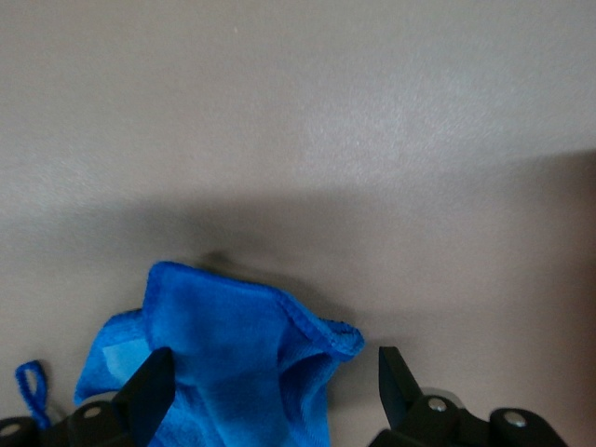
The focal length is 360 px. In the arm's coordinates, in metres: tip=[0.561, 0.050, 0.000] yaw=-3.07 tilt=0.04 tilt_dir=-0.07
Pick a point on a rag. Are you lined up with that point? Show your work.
Rag: at (227, 368)
Where the gripper would land: (276, 356)
Offset right in the picture ≈ -0.018 m
Offset up in the picture ≈ 0.005 m (as if seen from straight overhead; perspective puts the point's pixel below the landing spot)
Picture right, in the arm's axes = (cos(yaw), sin(yaw)) = (cos(-3.07), sin(-3.07)) = (-0.997, -0.072)
Picture up, in the arm's axes = (-sin(yaw), cos(yaw)) = (0.072, -0.997)
Move = offset right × picture right + offset up × picture up = -0.018 × (-0.997, -0.072) + 0.005 × (0.072, -0.997) = (0.018, -0.004) m
Goal = tip + move = (0.561, 0.050) + (0.018, -0.004) = (0.579, 0.046) m
Distance to move = √(0.018² + (-0.004)²) = 0.018 m
Lined up (within 0.02 m)? 0.018 < 0.02, so yes
